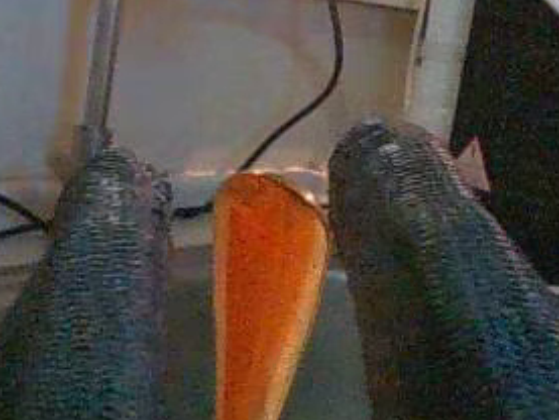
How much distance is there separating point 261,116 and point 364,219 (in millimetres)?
643

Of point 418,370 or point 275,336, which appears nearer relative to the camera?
point 418,370

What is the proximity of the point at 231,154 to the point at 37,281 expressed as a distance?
64.6 cm

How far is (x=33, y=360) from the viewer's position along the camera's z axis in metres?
0.065

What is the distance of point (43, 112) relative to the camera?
1.872 ft

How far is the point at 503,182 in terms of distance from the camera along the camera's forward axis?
2.180ft

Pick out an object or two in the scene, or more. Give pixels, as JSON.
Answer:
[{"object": "orange utensil", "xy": [261, 309]}]

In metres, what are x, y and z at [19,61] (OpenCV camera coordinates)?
(-0.180, -0.102, 0.545)

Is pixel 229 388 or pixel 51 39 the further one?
pixel 51 39

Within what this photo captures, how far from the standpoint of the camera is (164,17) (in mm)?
622

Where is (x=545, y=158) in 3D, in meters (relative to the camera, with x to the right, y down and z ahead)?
(0.198, -0.040, 0.637)

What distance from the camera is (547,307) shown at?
7.0cm

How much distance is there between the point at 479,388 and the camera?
66mm

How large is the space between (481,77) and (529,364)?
0.631 m

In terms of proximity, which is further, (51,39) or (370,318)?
(51,39)

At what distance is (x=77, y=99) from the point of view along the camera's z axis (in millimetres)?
588

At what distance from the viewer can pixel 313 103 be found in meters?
0.738
